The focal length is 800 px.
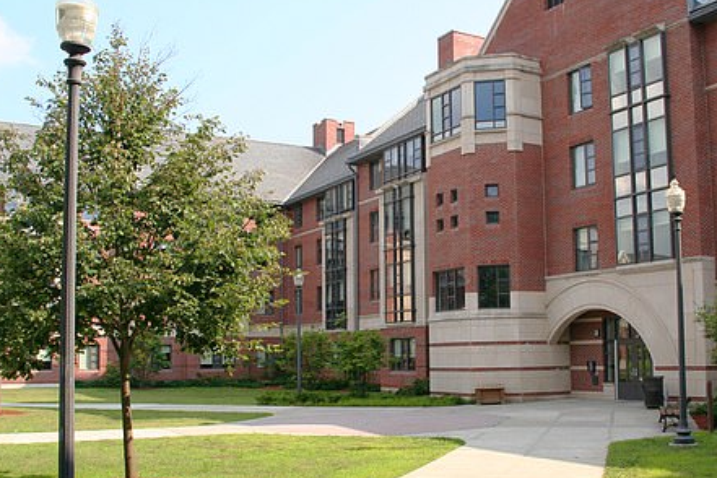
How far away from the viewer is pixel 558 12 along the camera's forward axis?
3082 centimetres

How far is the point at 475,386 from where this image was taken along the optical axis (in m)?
30.8

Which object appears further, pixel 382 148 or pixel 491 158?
pixel 382 148

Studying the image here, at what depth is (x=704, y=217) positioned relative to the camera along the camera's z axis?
79.9ft

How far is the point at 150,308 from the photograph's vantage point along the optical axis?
1169 centimetres

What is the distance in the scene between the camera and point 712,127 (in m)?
24.9

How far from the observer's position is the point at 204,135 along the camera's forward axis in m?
12.6

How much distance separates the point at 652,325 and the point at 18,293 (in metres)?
20.4

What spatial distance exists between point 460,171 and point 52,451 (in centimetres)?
1971

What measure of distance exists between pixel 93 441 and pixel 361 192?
2854 centimetres

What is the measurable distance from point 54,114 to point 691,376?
1966 centimetres

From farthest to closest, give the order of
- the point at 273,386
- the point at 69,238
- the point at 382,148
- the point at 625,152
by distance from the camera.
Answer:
the point at 273,386 → the point at 382,148 → the point at 625,152 → the point at 69,238

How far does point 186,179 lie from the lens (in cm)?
1217

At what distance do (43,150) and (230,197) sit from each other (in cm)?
269

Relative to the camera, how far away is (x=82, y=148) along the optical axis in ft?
39.3

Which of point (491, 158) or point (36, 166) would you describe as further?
point (491, 158)

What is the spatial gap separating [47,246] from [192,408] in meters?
21.5

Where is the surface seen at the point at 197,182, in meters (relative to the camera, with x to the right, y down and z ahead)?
(-2.41, -0.84, 12.30)

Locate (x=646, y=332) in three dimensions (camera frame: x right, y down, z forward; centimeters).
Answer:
(949, 308, 2577)

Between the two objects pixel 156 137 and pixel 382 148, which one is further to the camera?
pixel 382 148

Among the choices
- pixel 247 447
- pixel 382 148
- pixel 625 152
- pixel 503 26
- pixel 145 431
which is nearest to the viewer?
pixel 247 447

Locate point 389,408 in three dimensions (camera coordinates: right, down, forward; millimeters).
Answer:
(1124, 6166, 28875)

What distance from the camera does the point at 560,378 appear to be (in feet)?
101
